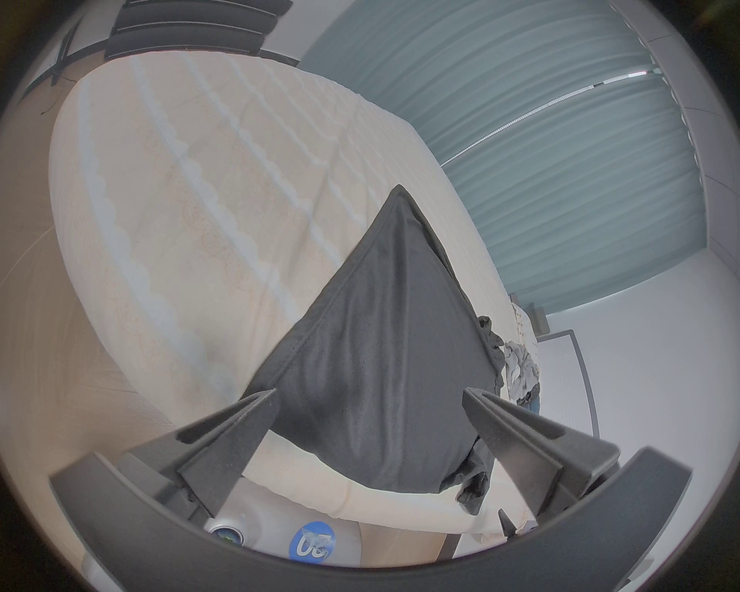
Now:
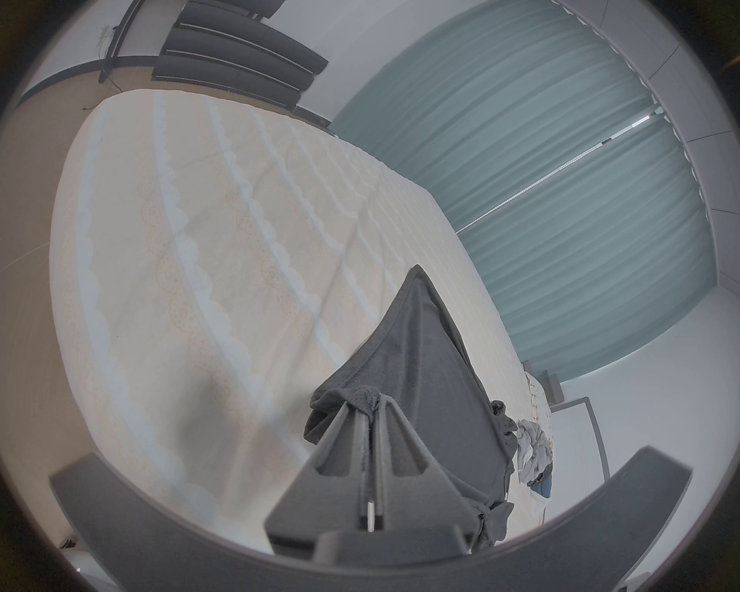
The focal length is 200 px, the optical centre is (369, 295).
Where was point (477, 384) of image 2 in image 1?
[463, 297]
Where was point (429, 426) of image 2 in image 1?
[420, 322]
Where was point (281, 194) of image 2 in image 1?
[265, 122]
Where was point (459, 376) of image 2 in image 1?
[446, 287]
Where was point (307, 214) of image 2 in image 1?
[291, 138]
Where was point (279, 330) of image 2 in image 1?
[279, 227]
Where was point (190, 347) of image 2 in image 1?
[205, 241]
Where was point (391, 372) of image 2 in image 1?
[380, 268]
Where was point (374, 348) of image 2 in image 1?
[363, 247]
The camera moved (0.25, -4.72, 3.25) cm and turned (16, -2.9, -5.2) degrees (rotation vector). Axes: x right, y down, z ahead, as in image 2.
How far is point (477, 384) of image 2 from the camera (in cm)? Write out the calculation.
In image 1: (463, 297)
Lens distortion: too large to triangulate
Estimated depth ~ 36.5 cm
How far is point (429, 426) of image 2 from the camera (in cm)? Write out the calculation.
In image 1: (420, 322)
Lens distortion: too large to triangulate
Estimated depth ~ 22.0 cm
